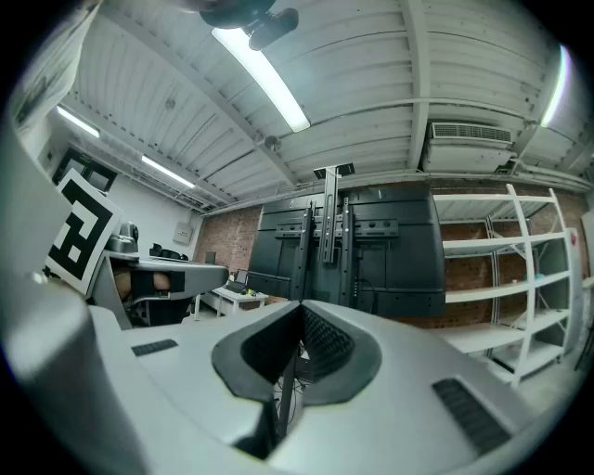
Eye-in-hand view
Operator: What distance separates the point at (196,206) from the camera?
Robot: 3.87 meters from the camera.
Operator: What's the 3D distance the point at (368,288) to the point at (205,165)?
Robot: Close to 3.18 meters.
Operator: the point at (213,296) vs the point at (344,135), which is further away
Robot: Looks like the point at (213,296).
